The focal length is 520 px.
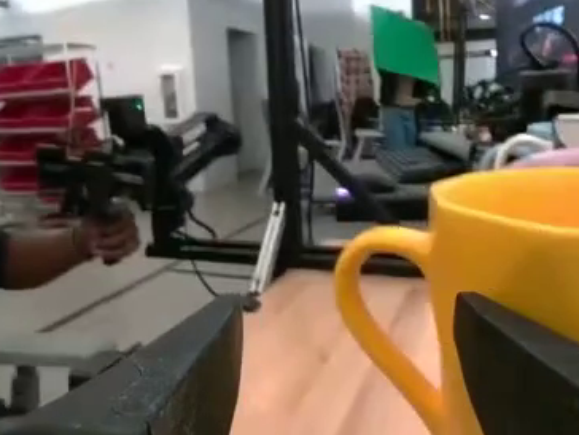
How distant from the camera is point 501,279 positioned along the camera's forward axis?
97 millimetres

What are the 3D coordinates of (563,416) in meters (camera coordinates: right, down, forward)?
(0.038, 0.027, 0.069)

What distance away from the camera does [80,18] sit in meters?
5.021

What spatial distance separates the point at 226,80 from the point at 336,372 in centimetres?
530.3

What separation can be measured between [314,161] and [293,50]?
0.610 ft

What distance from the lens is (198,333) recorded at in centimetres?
8.5

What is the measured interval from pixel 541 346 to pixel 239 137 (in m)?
1.040

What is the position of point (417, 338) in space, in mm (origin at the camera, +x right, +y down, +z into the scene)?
(145, 137, 581)

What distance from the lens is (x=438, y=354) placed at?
1.778 feet

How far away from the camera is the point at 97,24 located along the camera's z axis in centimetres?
503.5

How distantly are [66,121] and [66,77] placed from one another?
13.27 inches

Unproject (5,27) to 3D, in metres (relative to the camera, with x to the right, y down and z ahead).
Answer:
(-2.680, -1.788, 4.994)

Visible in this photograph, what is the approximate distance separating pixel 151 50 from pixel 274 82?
472.7 cm

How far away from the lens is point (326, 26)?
5497 mm

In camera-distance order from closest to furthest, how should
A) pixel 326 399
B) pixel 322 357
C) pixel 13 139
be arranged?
pixel 326 399 < pixel 322 357 < pixel 13 139

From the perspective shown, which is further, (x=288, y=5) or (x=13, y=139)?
(x=13, y=139)

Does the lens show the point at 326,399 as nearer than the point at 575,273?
No

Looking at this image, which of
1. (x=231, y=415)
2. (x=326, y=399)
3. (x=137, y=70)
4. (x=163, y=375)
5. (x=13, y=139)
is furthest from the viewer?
(x=137, y=70)

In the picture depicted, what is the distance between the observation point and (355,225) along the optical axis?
1094mm

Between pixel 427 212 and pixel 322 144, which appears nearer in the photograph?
pixel 322 144

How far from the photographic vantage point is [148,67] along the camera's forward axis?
5118 millimetres

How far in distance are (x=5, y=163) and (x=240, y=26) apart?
2768 mm

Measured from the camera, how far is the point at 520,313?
95 mm
